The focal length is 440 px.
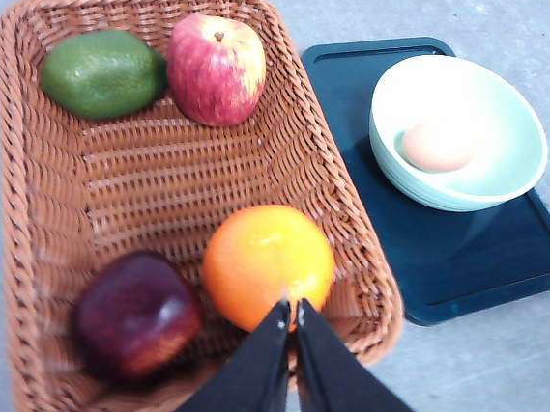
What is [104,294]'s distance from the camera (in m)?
0.22

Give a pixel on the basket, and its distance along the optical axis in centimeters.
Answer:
[33,218], 24.7 centimeters

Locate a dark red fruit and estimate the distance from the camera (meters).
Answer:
(134, 313), 0.220 meters

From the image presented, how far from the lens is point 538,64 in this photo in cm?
46.9

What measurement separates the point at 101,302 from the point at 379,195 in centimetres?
22.4

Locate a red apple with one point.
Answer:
(217, 68)

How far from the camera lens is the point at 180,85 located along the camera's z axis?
311mm

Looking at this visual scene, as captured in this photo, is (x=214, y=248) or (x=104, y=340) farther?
(x=214, y=248)

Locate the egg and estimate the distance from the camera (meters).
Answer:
(439, 146), 0.365 meters

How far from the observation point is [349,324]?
10.10 inches

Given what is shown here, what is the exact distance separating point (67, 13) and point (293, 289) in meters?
0.26

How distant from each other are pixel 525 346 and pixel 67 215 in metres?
0.32

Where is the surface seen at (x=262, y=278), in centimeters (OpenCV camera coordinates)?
(-0.7, 3.9, 23.6)

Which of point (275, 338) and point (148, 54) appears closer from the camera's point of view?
point (275, 338)

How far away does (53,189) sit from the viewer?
27.4 centimetres

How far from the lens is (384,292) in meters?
0.25

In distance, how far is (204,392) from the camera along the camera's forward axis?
81 millimetres

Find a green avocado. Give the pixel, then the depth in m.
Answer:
[102, 72], 0.300 m

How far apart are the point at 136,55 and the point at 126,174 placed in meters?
0.08

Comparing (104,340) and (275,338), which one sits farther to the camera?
(104,340)

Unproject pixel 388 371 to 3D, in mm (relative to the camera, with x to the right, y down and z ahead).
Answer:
(75, 110, 289)

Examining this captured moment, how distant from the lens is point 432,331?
1.006 feet
